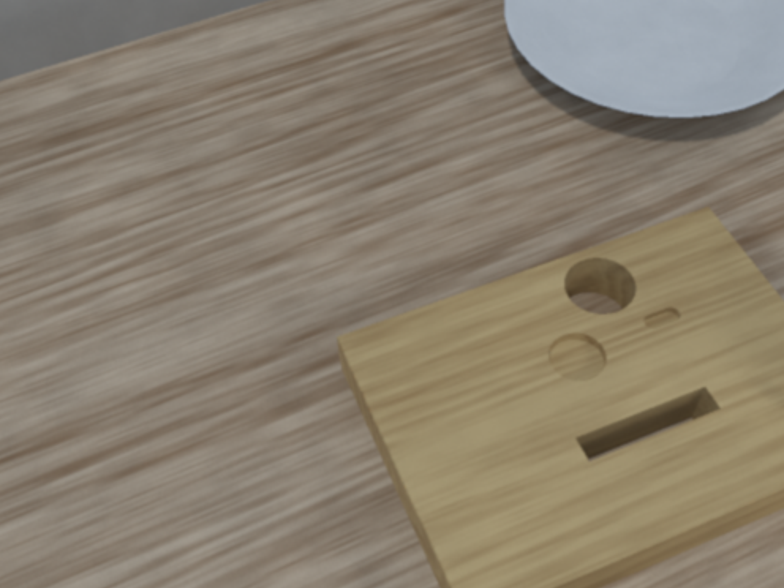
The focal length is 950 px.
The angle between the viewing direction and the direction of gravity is 38°.
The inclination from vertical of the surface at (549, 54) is 60°.
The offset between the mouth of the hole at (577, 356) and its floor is 0.2 in.
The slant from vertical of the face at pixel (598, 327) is 89°.
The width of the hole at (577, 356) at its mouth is 1.0 in.
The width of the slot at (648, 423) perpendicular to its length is 0.5 in.
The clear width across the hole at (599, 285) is 1.2 in.
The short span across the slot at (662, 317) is 0.3 in.
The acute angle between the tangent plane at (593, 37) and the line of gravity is 90°.
